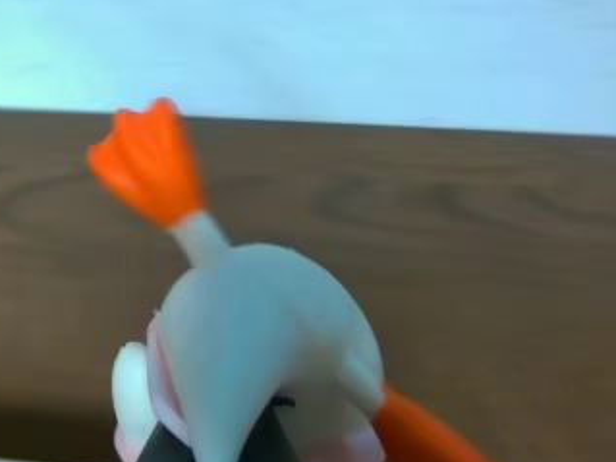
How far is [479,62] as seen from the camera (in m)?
0.51

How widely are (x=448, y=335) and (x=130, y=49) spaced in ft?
1.00

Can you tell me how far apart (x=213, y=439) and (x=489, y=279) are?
0.42m

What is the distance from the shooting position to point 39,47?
444mm

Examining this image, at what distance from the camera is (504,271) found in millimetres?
475

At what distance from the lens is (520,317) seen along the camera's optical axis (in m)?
0.45

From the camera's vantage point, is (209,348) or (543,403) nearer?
(209,348)

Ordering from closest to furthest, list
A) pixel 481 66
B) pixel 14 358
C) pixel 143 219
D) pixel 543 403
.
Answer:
pixel 14 358 → pixel 543 403 → pixel 143 219 → pixel 481 66

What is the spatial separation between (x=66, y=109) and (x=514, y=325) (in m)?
0.38

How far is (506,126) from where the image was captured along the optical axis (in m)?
0.57

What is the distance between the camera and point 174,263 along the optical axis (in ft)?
1.39

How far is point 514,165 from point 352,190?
14.7 cm

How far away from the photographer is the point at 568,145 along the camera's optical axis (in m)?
0.58

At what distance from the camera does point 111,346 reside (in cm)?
37.6

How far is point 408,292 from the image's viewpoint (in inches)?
17.57

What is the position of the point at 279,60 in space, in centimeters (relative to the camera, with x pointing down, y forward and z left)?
(-13.1, 48.3, 2.3)

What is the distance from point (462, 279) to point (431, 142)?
0.14 metres

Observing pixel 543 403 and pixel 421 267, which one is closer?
pixel 543 403

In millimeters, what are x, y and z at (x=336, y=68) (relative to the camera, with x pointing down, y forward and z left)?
(-128, 498, -21)

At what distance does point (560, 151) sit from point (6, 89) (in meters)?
0.47

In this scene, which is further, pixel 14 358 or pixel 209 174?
pixel 209 174

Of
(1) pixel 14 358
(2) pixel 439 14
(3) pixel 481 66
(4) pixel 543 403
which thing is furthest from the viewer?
(3) pixel 481 66

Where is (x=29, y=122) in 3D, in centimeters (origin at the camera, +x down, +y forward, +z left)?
(-8.8, 47.9, 22.5)
